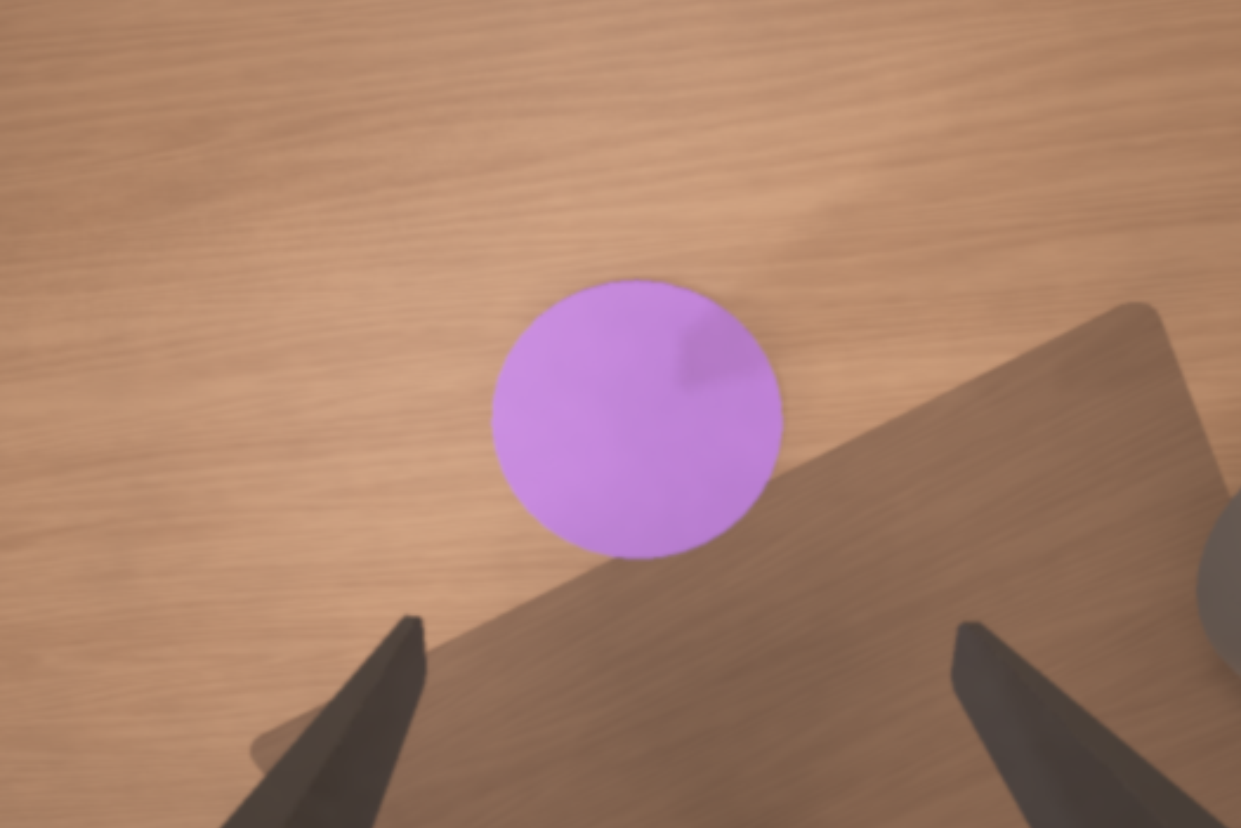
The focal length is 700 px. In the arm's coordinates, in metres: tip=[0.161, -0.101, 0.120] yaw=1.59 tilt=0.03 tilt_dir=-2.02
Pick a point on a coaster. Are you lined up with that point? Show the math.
Coaster: pixel (638, 418)
Where the gripper would land: (671, 451)
Error right in the image ≈ -0.012 m
Error up in the image ≈ 0.012 m
Image right, in the arm's axes = (cos(yaw), sin(yaw)) = (cos(1.59), sin(1.59)) = (-0.019, 1.000)
Image up, in the arm's axes = (-sin(yaw), cos(yaw)) = (-1.000, -0.019)
Move = error right · image right + error up · image up = -0.012 · (-0.019, 1.000) + 0.012 · (-1.000, -0.019) = (-0.012, -0.012) m
Target = tip + move = (0.161, -0.101) + (-0.012, -0.012) = (0.149, -0.113) m
Distance to move = √((-0.012)² + (-0.012)²) = 0.017 m
Lined up (within 0.02 m)? 0.017 < 0.02, so yes
